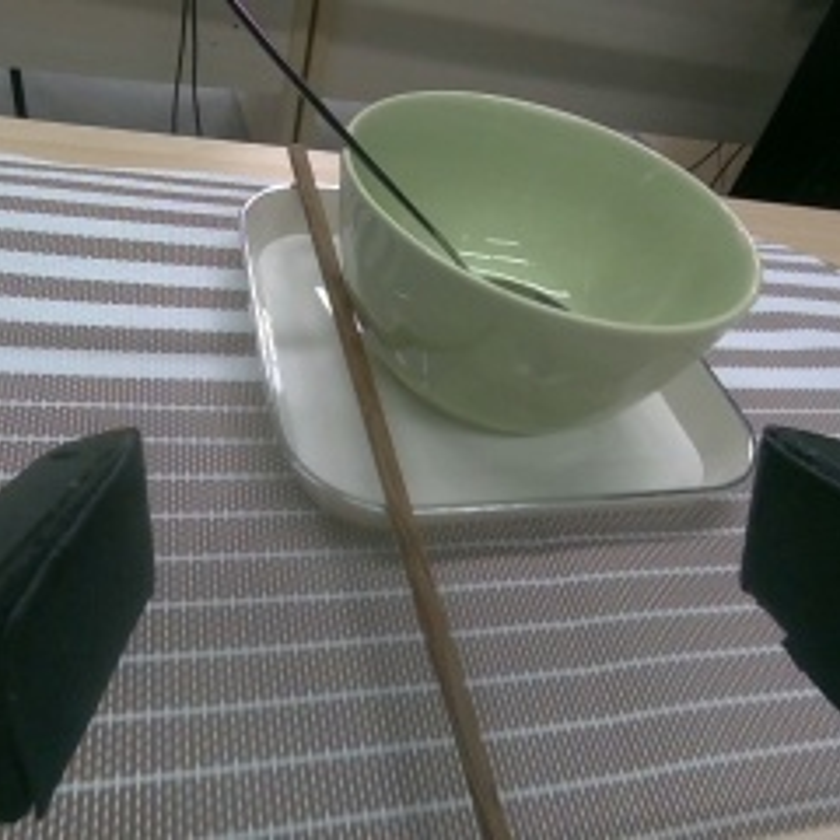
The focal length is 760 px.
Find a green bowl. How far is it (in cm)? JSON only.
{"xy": [572, 218], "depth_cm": 26.2}
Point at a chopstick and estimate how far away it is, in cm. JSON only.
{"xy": [383, 446], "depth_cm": 20.1}
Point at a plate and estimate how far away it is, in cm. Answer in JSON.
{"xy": [659, 453], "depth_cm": 24.4}
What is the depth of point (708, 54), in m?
1.55
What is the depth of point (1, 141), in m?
0.33
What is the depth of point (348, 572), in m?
0.19
